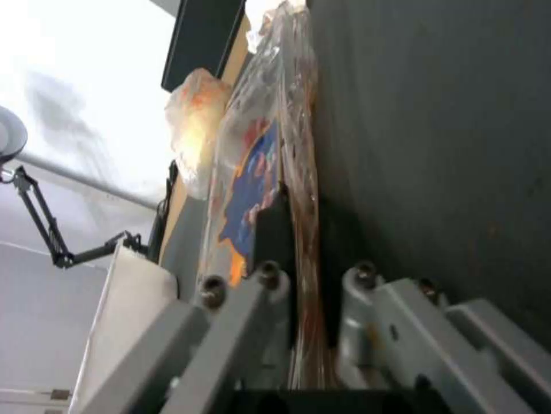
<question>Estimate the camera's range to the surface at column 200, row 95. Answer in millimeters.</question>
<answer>Estimated at 297 millimeters.</answer>
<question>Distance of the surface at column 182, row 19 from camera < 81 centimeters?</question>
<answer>Yes</answer>
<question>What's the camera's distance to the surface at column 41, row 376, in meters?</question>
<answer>Depth: 0.89 meters.</answer>
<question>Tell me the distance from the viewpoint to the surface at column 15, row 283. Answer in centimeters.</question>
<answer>97 centimeters or so.</answer>
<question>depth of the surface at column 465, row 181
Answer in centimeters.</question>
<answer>Its depth is about 9 centimeters.</answer>
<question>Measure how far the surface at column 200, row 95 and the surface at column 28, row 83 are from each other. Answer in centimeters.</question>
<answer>Around 68 centimeters.</answer>
